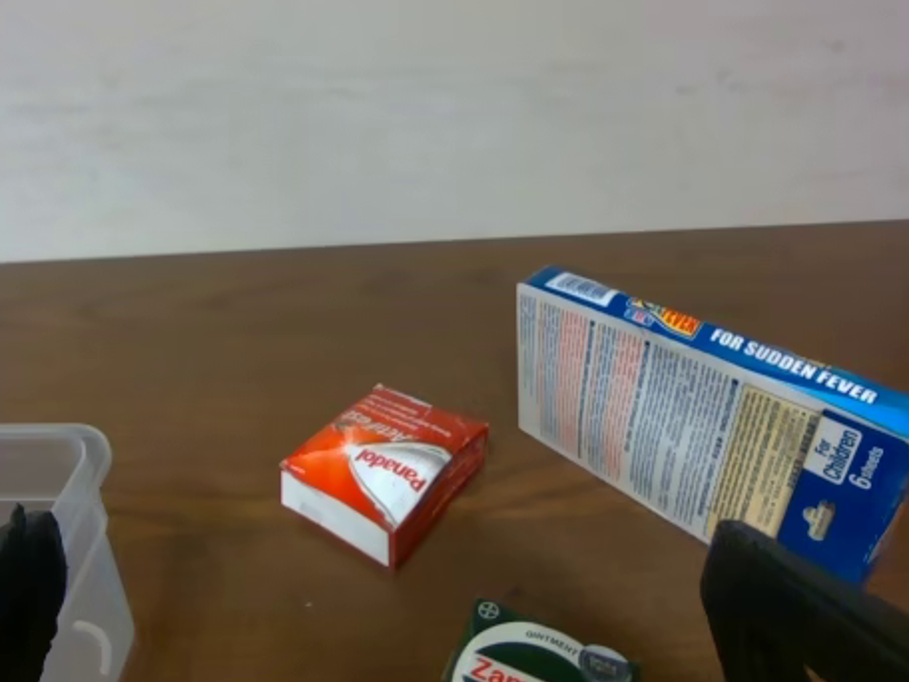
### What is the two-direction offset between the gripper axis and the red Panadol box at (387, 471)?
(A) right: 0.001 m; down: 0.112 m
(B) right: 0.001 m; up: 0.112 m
(A)

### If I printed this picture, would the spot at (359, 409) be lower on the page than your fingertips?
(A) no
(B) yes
(A)

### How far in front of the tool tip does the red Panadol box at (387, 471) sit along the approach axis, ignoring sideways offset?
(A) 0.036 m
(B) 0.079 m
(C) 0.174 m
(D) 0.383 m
(C)

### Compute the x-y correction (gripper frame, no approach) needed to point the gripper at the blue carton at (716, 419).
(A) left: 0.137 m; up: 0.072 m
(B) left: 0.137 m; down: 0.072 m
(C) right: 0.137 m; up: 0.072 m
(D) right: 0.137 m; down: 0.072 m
(D)

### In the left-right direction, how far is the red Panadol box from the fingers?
right: 0.001 m

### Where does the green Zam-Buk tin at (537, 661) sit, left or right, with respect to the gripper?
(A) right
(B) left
(A)

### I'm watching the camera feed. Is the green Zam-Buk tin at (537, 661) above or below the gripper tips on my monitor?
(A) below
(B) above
(A)

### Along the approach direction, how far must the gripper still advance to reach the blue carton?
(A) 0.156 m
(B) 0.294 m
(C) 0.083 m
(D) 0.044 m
(A)

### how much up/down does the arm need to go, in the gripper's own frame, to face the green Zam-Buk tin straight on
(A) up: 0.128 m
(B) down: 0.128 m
(B)

